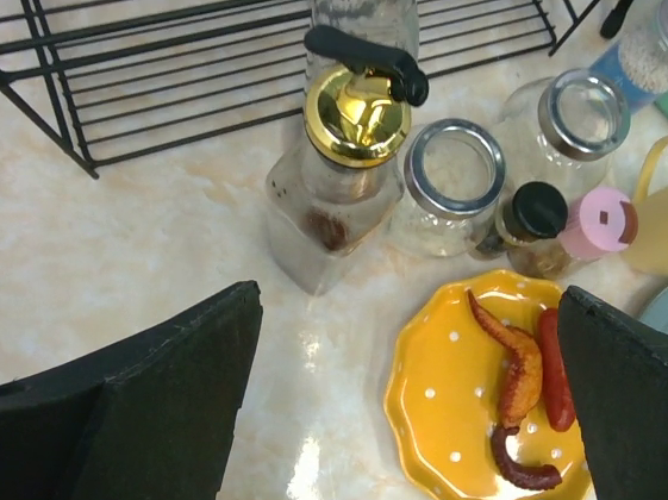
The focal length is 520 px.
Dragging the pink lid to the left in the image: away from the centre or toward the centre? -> toward the centre
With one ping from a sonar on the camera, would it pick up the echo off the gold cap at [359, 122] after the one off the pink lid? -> no
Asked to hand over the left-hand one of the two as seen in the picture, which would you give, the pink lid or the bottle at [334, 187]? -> the bottle
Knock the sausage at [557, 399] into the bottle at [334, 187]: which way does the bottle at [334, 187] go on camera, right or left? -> left
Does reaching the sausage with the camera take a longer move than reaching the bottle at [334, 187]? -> yes
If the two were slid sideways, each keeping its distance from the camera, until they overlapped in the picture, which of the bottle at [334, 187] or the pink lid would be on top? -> the bottle
